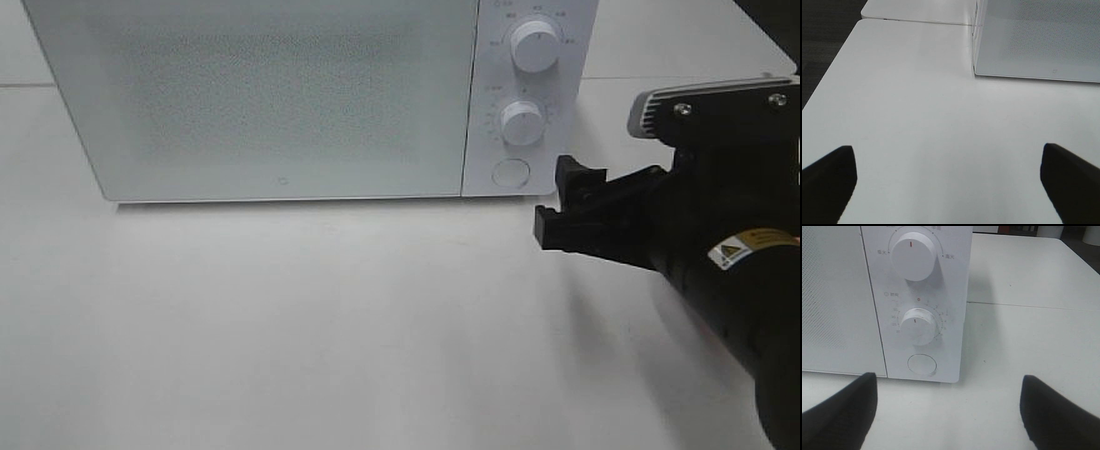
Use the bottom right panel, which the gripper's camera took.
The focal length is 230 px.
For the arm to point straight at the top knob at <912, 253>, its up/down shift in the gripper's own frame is 62 millimetres up.
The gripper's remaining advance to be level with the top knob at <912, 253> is 102 millimetres.
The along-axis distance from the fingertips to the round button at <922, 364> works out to 149 millimetres.
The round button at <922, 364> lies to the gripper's left.
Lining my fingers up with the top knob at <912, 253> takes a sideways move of 29 millimetres to the left.
